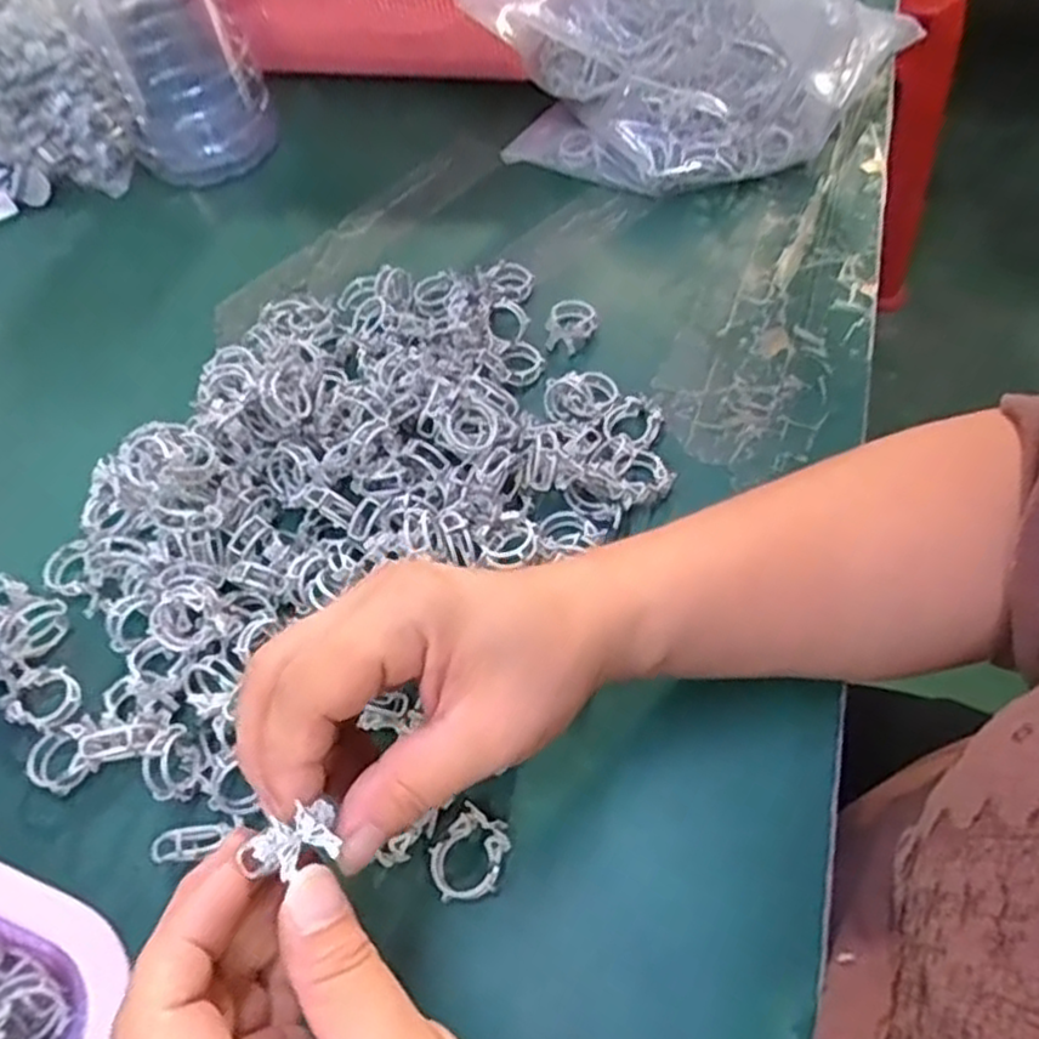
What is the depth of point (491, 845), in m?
0.29
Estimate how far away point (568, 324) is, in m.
0.43
